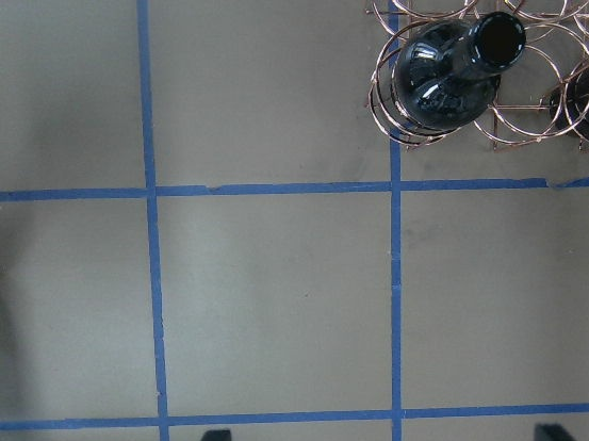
end effector approach offset of the bottle @ x=451, y=64 = 152 mm
the bottle @ x=451, y=64 offset from gripper (L/R) = Right 52 mm
EE vertical move in image to aim at the bottle @ x=451, y=64 = Up
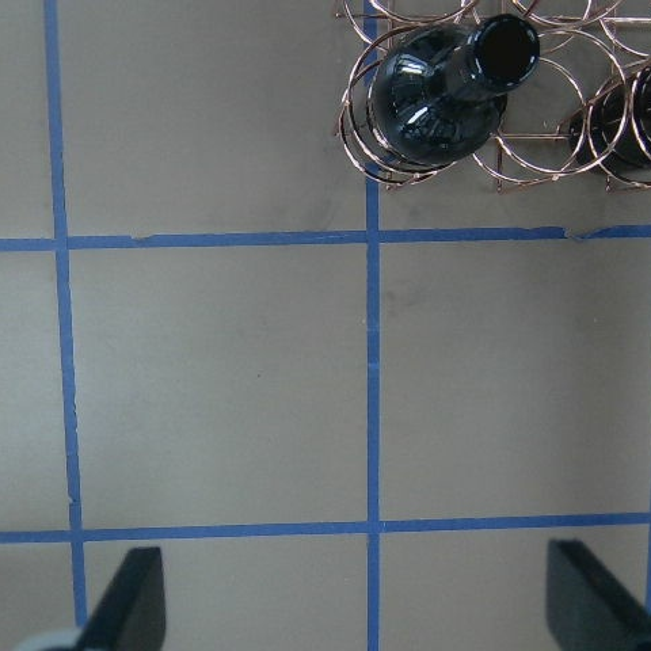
end effector approach offset of the bottle @ x=441, y=87 = 156 mm
the bottle @ x=441, y=87 offset from gripper (L/R) = Right 53 mm
EE vertical move in image to aim at the bottle @ x=441, y=87 = Up
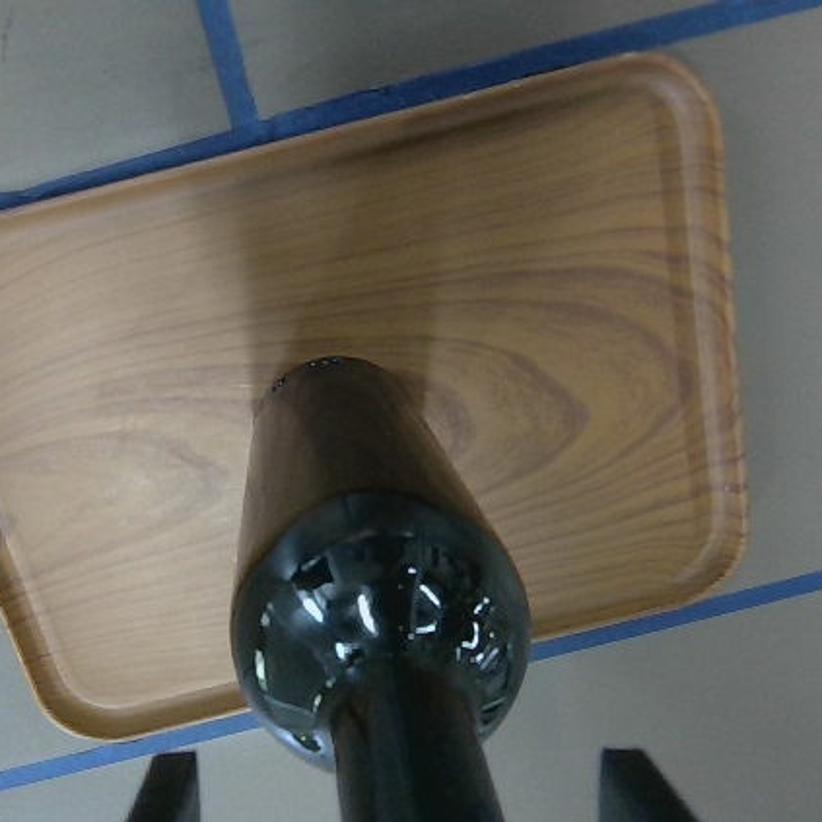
end effector approach offset of the tray @ x=512, y=243 = 193 mm
the tray @ x=512, y=243 offset from gripper (L/R) = Right 56 mm
EE vertical move in image to aim at the tray @ x=512, y=243 = Up
